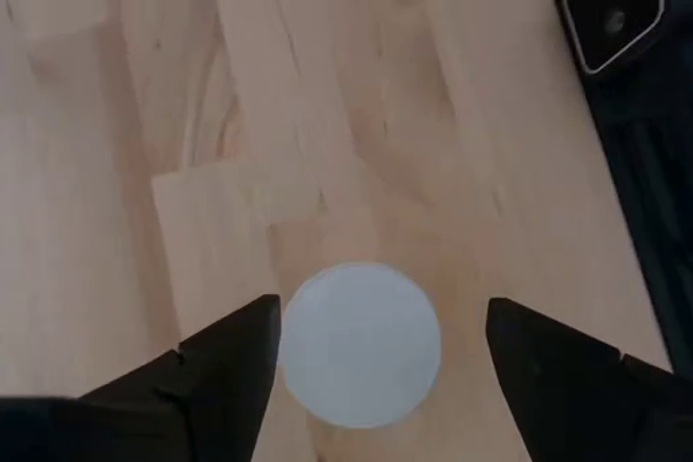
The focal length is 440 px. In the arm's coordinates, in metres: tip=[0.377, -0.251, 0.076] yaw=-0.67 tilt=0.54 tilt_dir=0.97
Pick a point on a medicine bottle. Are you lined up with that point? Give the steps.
Medicine bottle: at (360, 344)
Going straight down, the gripper lands at: (390, 323)
Offset right in the image ≈ -0.008 m
Offset up in the image ≈ -0.005 m
Image right, in the arm's axes = (cos(yaw), sin(yaw)) = (cos(-0.67), sin(-0.67)) = (0.784, -0.621)
Image up, in the arm's axes = (-sin(yaw), cos(yaw)) = (0.621, 0.784)
Move = offset right × image right + offset up × image up = -0.008 × (0.784, -0.621) + (-0.005) × (0.621, 0.784) = (-0.009, 0.001) m
Target = tip + move = (0.377, -0.251) + (-0.009, 0.001) = (0.368, -0.250) m
Length of the move = √((-0.009)² + 0.001²) = 0.009 m
Lined up (within 0.02 m)? 0.009 < 0.02, so yes
